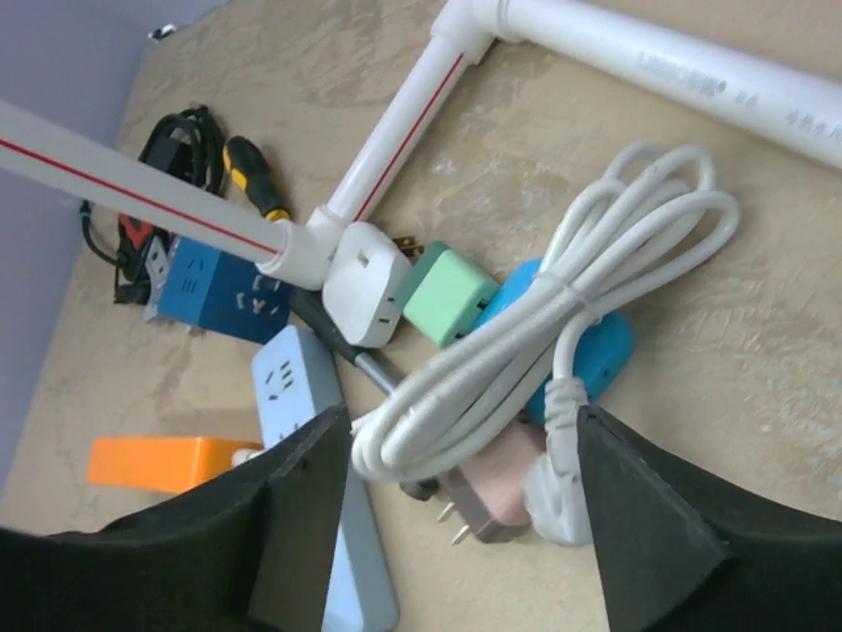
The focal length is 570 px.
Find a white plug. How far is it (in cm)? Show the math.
Location: (370, 266)
Edge pixels: (348, 341), (385, 234)
Apparent size = √((385 - 348)² + (341 - 234)²) = 113 px
Actual size ≈ 6.2 cm
Depth = focal length · actual size / apparent size = 570 · 6.2 / 113 = 31.3 cm
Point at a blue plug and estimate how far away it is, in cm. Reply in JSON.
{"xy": [603, 352], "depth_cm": 22.6}
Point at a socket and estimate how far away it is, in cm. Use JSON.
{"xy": [292, 362], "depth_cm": 32.5}
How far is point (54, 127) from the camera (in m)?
0.23
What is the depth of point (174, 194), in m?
0.27
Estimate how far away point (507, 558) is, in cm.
24.8
